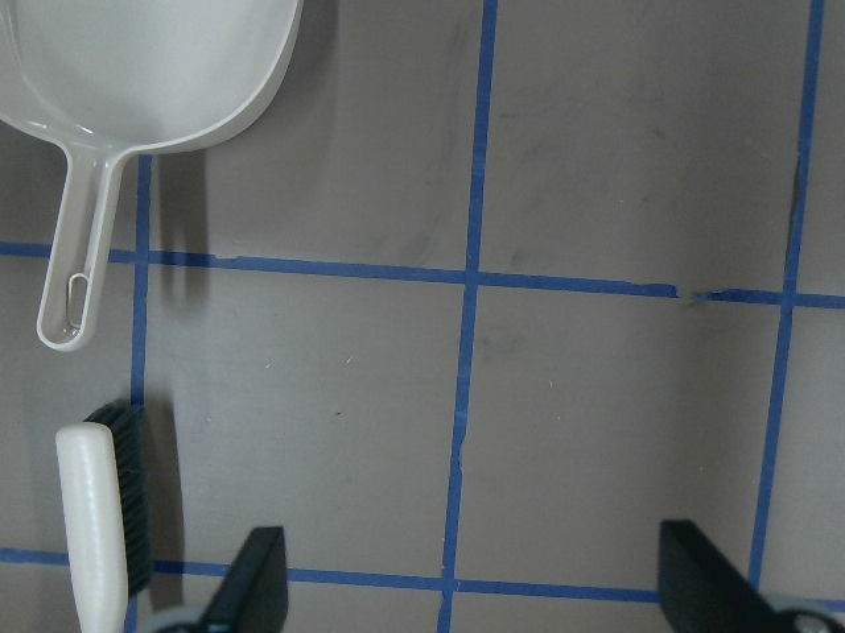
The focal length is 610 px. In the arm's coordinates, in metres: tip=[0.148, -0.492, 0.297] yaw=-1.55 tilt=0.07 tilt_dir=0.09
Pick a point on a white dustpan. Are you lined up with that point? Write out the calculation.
White dustpan: pixel (112, 79)
Spot straight below the gripper: (445, 383)
Offset right in the image ≈ -0.235 m
Offset up in the image ≈ 0.227 m
Image right, in the arm's axes = (cos(yaw), sin(yaw)) = (cos(-1.55), sin(-1.55)) = (0.021, -1.000)
Image up, in the arm's axes = (-sin(yaw), cos(yaw)) = (1.000, 0.021)
Move = offset right × image right + offset up × image up = -0.235 × (0.021, -1.000) + 0.227 × (1.000, 0.021) = (0.222, 0.240) m
New position = tip + move = (0.148, -0.492) + (0.222, 0.240) = (0.370, -0.252) m
Distance to move = √(0.222² + 0.240²) = 0.327 m
Lined up (within 0.02 m)? 0.327 ≥ 0.02, so no
